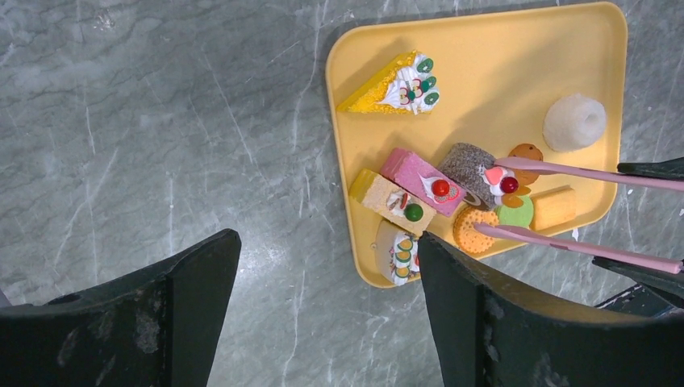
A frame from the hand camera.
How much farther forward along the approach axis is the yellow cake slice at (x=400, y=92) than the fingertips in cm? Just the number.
13.7

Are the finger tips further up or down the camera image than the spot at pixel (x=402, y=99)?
down

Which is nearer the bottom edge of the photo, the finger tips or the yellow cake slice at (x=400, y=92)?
the finger tips

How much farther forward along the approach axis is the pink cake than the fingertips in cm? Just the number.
10.8

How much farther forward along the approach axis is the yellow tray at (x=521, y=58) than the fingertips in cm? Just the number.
22.2

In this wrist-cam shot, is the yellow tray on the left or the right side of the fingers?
right

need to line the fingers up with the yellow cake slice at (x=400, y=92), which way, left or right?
right

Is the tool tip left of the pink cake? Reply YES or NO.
YES

